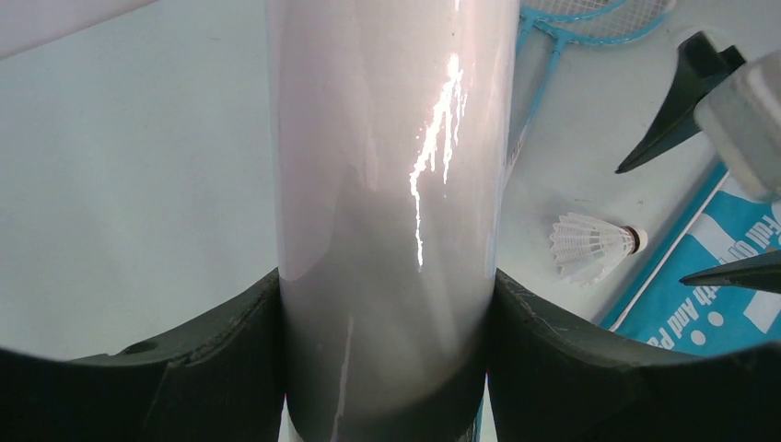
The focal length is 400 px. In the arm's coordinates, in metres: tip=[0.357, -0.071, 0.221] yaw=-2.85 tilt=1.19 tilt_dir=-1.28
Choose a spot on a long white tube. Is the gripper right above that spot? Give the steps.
Long white tube: at (391, 68)
Where the gripper would land: (388, 269)
Gap right in the image ≈ 0.003 m
Gap up in the image ≈ 0.023 m
Image right, in the arm's axes = (cos(yaw), sin(yaw)) = (cos(-2.85), sin(-2.85)) = (-0.958, -0.287)
Image up, in the arm's axes = (-sin(yaw), cos(yaw)) = (0.287, -0.958)
Move = gap right × image right + gap up × image up = 0.003 × (-0.958, -0.287) + 0.023 × (0.287, -0.958) = (0.004, -0.023) m
Goal = tip + move = (0.357, -0.071) + (0.004, -0.023) = (0.361, -0.094) m
Length of the move = √(0.004² + (-0.023)²) = 0.023 m
Lined up (within 0.02 m)? 0.023 ≥ 0.02, so no
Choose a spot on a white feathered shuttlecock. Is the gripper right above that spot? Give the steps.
White feathered shuttlecock: at (592, 243)
Where the gripper would land: (388, 269)
Gap right in the image ≈ 0.182 m
Gap up in the image ≈ 0.060 m
Image right, in the arm's axes = (cos(yaw), sin(yaw)) = (cos(-2.85), sin(-2.85)) = (-0.958, -0.287)
Image up, in the arm's axes = (-sin(yaw), cos(yaw)) = (0.287, -0.958)
Move = gap right × image right + gap up × image up = 0.182 × (-0.958, -0.287) + 0.060 × (0.287, -0.958) = (-0.157, -0.110) m
Goal = tip + move = (0.357, -0.071) + (-0.157, -0.110) = (0.200, -0.181) m
Length of the move = √((-0.157)² + (-0.110)²) = 0.192 m
Lined up (within 0.02 m)? 0.192 ≥ 0.02, so no
